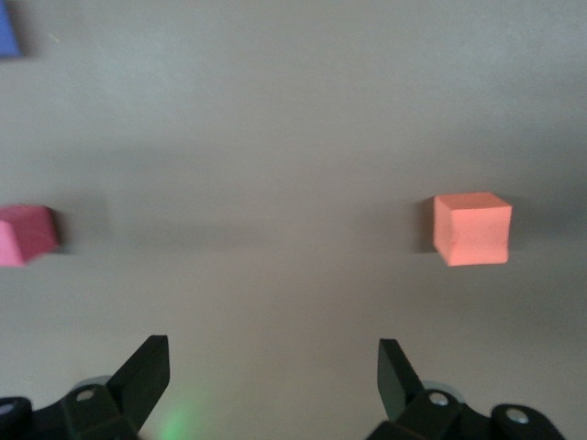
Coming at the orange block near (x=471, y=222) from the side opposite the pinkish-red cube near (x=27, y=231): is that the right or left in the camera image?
right
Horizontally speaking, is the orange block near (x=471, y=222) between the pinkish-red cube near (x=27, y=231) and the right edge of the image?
yes
